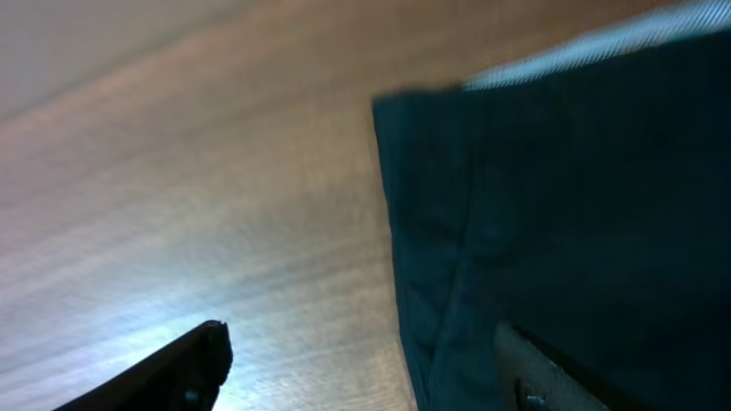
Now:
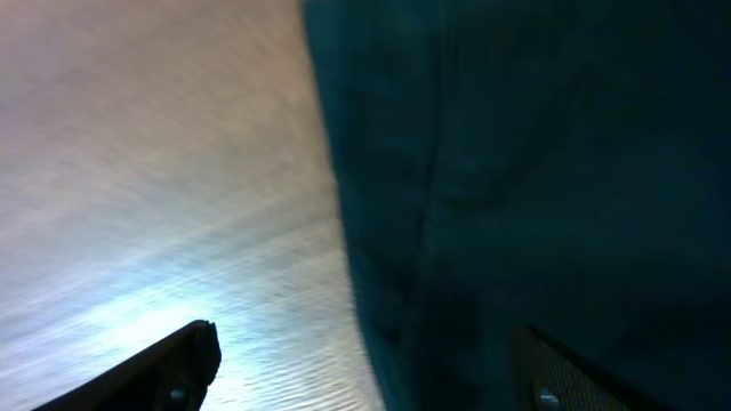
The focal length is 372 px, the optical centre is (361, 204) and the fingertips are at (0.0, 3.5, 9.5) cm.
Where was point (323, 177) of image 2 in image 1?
[381, 230]
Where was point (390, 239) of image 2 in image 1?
[429, 279]
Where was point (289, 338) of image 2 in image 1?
[346, 349]
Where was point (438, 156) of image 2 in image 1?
[468, 224]
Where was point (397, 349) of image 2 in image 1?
[433, 361]
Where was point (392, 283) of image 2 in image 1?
[431, 312]
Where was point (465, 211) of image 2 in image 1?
[487, 265]
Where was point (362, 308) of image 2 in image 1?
[404, 330]
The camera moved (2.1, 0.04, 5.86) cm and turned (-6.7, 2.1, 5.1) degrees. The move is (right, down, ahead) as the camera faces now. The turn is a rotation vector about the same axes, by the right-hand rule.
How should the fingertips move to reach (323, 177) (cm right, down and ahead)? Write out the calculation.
Same point in image 1: (381, 230)
Lens distortion: small
With the camera's turn undone = (381, 230) rotated by (6.7, -2.1, -5.1) degrees = (368, 185)
Disparity in x = 368 - 323 = 45 px
Pixels from centre = 368 - 361 = 7 px
Depth = (focal length × move right - pixels from centre × move ahead) / disparity = (372 × 2.1 - 7 × 5.86) / 45 = (781.2 - 41.02) / 45 = 740.18 / 45 = 16.4 cm
Right of the camera = (x - centre x) × depth / focal length = (323 - 361) × 16.4 / 372 = -1.7 cm
Down from the camera = (y - centre y) × depth / focal length = (177 - 204) × 16.4 / 372 = -1.2 cm
From the fingertips = (right, down, depth) - fingertips = (-1.7, -1.2, 16.4) - (0.0, 3.5, 9.5) = (-1.7, -4.7, 6.9) cm
Would closing now pinch that exact spot? no
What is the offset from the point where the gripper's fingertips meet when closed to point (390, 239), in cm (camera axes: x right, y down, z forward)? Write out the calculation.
Same point in image 1: (429, 279)
Lens distortion: small
With the camera's turn undone = (429, 279) rotated by (6.7, -2.1, -5.1) degrees = (418, 229)
Disparity in x = 418 - 390 = 28 px
Pixels from centre = 418 - 361 = 57 px
Depth = (focal length × move right - pixels from centre × move ahead) / disparity = (372 × 2.1 - 57 × 5.86) / 28 = (781.2 - 334.02) / 28 = 447.18 / 28 = 16.0 cm
Right of the camera = (x - centre x) × depth / focal length = (390 - 361) × 16.0 / 372 = 1.2 cm
Down from the camera = (y - centre y) × depth / focal length = (239 - 204) × 16.0 / 372 = 1.5 cm
From the fingertips = (right, down, depth) - fingertips = (1.2, 1.5, 16.0) - (0.0, 3.5, 9.5) = (1.2, -2.0, 6.5) cm
Would closing now pinch that exact spot? no
